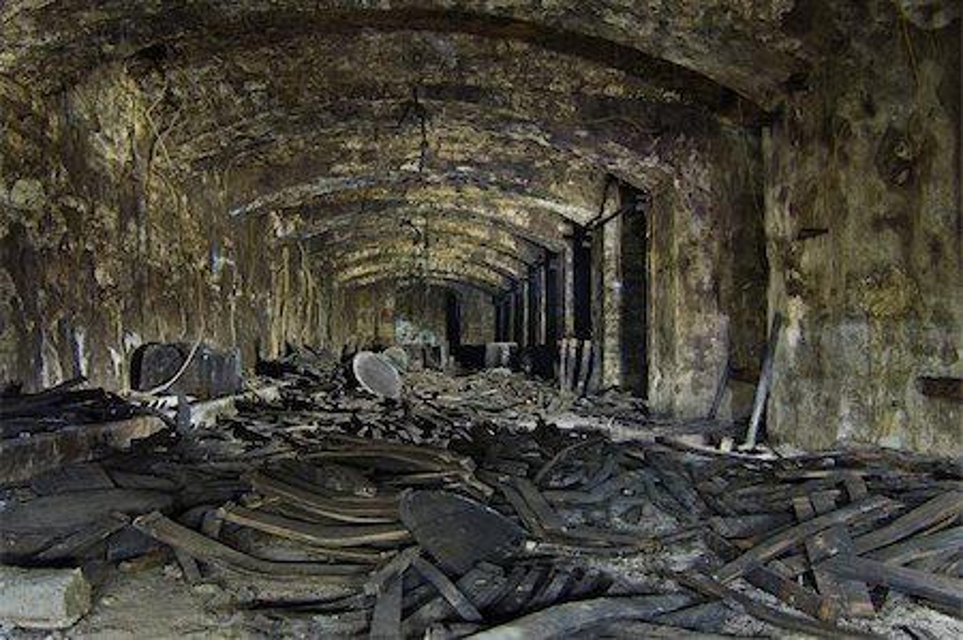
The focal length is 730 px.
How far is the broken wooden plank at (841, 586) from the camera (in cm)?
304.1
